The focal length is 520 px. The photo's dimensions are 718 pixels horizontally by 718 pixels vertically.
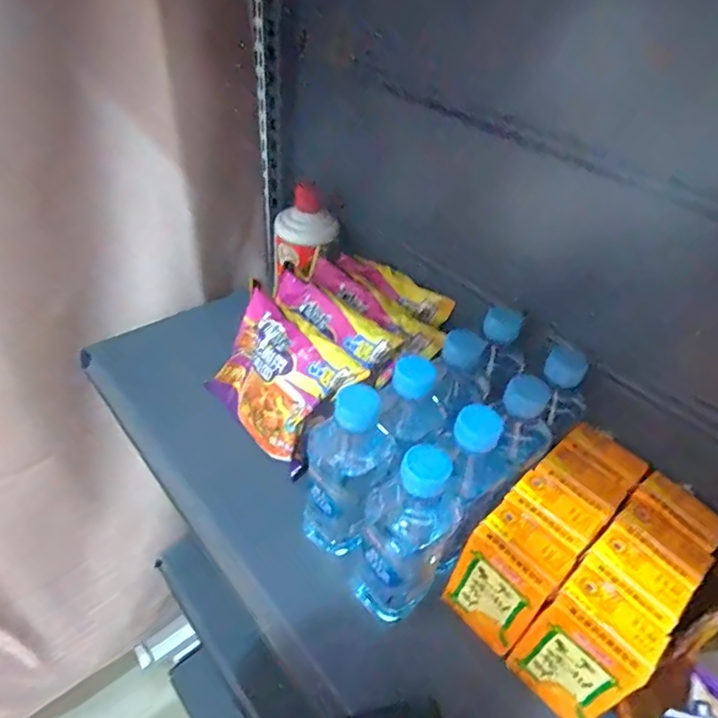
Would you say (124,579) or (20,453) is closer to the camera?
(20,453)

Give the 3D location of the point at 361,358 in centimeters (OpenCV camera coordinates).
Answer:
(0.3, 0.0, 51.6)

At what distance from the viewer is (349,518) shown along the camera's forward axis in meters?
0.427

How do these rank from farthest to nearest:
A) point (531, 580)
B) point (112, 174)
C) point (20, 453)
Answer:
point (20, 453), point (112, 174), point (531, 580)

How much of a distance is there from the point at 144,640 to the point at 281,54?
1.309 meters

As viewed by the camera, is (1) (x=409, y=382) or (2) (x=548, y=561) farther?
(1) (x=409, y=382)

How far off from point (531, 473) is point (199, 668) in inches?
51.19

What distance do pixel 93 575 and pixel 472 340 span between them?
918mm

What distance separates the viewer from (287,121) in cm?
67.8

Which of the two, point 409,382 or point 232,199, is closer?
point 409,382

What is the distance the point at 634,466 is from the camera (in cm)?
44.5

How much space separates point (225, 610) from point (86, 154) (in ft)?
2.850

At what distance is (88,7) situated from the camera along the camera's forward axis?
388mm

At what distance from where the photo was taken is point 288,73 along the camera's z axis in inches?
24.90

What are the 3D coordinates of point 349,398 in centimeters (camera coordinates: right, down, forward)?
(-0.7, 3.0, 38.1)

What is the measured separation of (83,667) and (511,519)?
1126mm

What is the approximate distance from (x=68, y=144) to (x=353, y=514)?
0.435 meters

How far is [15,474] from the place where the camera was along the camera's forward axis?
71.3 centimetres

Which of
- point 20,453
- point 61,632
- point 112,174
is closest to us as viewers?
point 112,174

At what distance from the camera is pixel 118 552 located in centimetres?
100.2

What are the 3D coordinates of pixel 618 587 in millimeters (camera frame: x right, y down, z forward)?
(180, 158, 354)

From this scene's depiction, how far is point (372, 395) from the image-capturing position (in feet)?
1.252

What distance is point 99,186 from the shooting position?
1.851 feet
